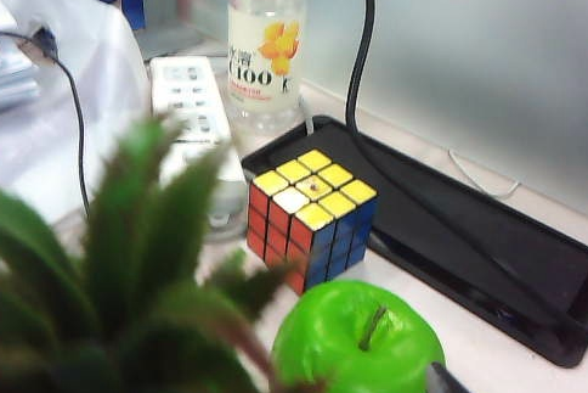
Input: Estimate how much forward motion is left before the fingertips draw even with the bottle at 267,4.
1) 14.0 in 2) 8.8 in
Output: 1
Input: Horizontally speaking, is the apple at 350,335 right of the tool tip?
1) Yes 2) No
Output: 1
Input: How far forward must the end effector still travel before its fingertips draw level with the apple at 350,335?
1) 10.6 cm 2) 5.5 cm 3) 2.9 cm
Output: 1
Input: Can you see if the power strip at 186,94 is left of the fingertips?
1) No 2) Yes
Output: 2
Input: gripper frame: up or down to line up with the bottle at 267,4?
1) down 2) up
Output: 1
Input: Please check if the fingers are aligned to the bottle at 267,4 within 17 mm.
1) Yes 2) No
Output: 2
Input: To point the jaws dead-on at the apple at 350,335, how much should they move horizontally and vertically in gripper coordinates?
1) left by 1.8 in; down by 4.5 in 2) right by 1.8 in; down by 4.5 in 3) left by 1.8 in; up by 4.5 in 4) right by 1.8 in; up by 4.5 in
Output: 2
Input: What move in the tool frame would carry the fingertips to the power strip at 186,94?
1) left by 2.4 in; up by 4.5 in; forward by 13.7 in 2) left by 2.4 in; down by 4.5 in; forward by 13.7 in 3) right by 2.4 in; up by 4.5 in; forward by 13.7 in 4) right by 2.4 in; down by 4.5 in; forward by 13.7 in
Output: 2
